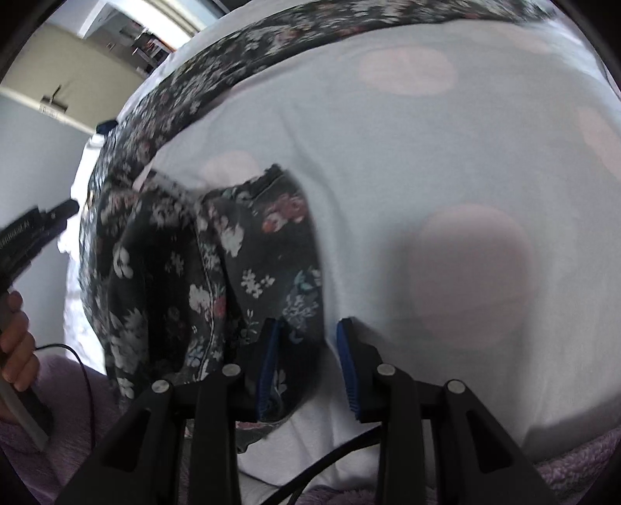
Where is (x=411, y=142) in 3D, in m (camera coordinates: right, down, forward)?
(0.056, -0.064, 0.109)

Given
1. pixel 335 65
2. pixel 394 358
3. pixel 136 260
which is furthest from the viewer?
pixel 335 65

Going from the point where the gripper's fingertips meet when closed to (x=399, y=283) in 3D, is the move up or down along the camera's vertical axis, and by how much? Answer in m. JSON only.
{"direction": "up", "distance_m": 0.027}

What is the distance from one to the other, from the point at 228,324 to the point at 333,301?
63 millimetres

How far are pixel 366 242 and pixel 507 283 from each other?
0.072 m

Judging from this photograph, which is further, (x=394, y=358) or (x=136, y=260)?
(x=136, y=260)

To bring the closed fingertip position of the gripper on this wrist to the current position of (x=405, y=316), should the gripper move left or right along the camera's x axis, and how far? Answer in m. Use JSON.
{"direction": "right", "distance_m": 0.042}

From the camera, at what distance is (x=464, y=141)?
0.097 metres

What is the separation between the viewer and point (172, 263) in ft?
0.462

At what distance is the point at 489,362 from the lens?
7.8 centimetres

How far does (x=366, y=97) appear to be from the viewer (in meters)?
0.127

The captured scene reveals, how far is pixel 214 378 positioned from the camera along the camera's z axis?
6.8 cm

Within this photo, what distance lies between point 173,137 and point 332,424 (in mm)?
326

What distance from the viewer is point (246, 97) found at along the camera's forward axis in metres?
0.182

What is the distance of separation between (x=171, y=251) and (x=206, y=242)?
28 millimetres

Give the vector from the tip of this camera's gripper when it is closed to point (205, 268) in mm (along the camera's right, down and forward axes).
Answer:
(-64, -32, 8)

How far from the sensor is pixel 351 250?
4.50 inches

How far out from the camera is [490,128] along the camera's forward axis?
9.0 cm

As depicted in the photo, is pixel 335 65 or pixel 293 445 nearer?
pixel 293 445

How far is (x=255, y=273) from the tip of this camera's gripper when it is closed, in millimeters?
43

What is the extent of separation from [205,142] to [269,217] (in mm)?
131

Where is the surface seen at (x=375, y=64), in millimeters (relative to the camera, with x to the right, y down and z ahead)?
(50, -148, 129)

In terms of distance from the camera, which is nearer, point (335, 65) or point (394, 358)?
point (394, 358)

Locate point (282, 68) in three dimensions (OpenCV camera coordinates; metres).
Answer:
(-0.024, -0.182, 0.171)

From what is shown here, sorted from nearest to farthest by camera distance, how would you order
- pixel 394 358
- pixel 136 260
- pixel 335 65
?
pixel 394 358 < pixel 136 260 < pixel 335 65

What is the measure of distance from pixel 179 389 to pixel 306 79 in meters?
0.217

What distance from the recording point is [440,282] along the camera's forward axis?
95mm
